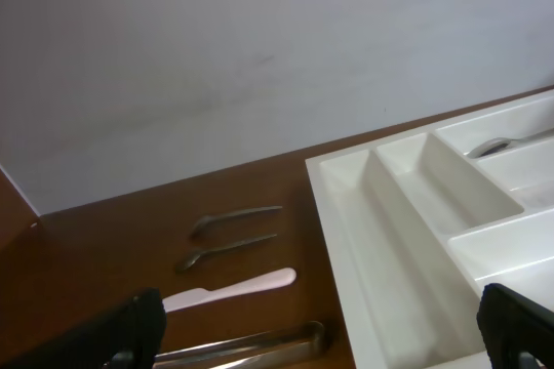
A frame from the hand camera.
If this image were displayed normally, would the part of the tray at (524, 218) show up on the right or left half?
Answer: right
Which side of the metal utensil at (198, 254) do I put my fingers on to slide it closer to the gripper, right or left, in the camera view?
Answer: left
